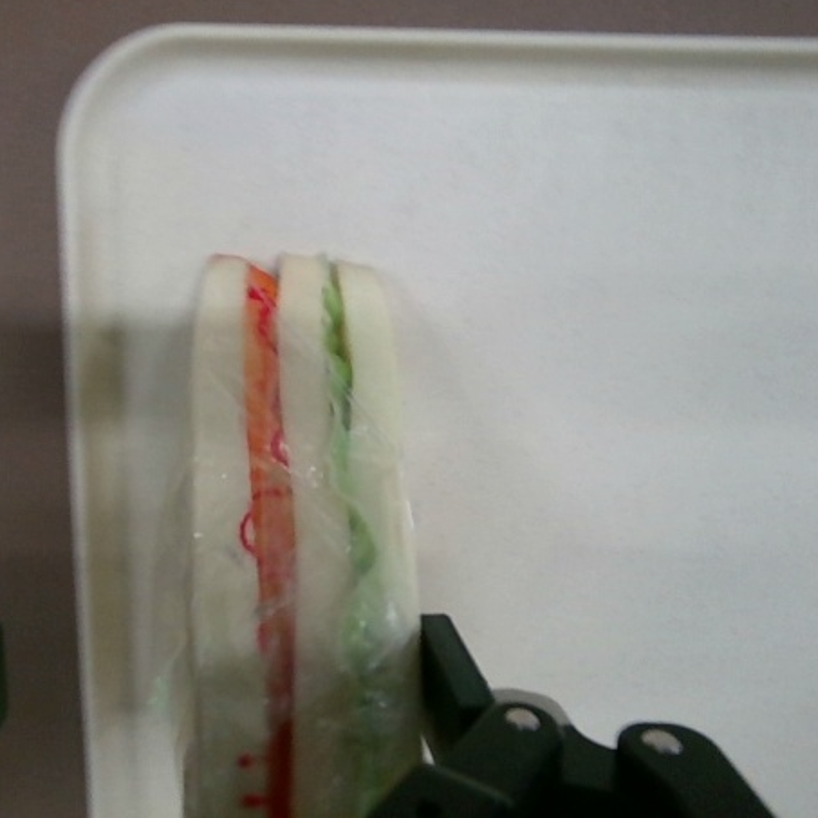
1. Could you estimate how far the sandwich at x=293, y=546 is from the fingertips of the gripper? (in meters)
around 0.035 meters
